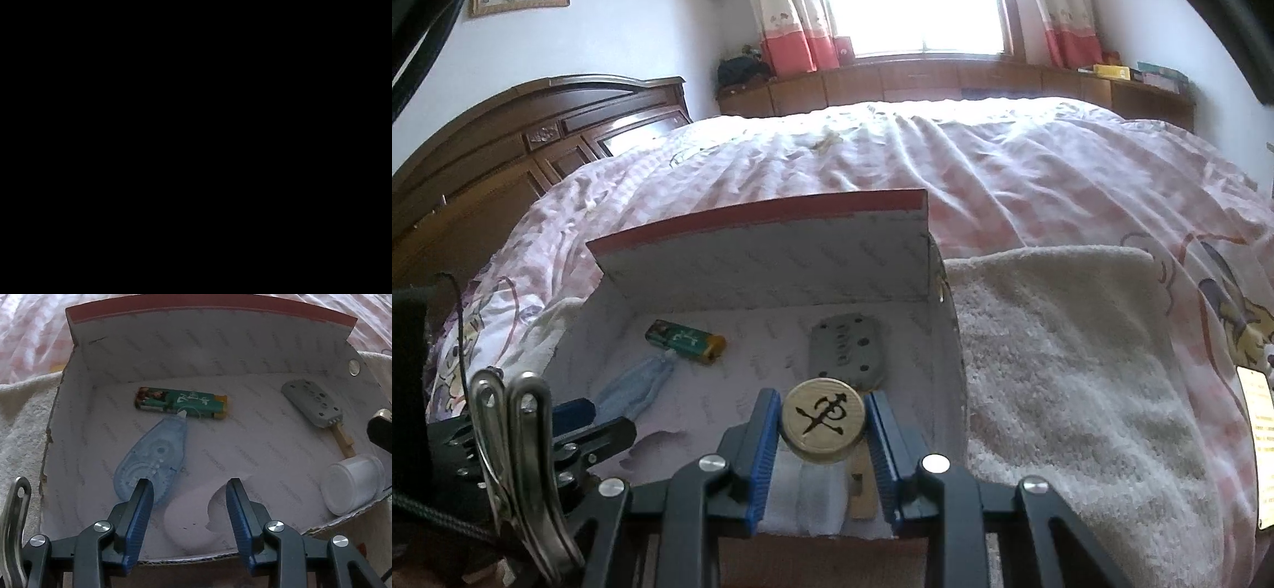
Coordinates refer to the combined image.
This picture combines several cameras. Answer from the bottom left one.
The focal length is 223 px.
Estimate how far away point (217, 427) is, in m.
0.186
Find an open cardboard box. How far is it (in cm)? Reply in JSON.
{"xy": [209, 350], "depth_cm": 19.7}
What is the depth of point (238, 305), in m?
0.159
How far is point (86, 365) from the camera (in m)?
0.184
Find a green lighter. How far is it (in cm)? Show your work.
Location: (182, 403)
Edges: (135, 397), (227, 407)
Apparent span = √((227 - 135)² + (407 - 397)²) = 93 px
Physical span ≈ 7.9 cm
Depth = focal length × physical span / apparent span = 223 × 7.9 / 93 = 18.9 cm
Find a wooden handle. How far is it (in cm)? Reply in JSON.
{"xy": [343, 438], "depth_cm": 17.5}
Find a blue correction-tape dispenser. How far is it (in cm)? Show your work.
Location: (151, 461)
Edges: (131, 447), (180, 470)
Apparent span = √((180 - 131)² + (470 - 447)²) = 54 px
Physical span ≈ 3.9 cm
Depth = focal length × physical span / apparent span = 223 × 3.9 / 54 = 16.1 cm
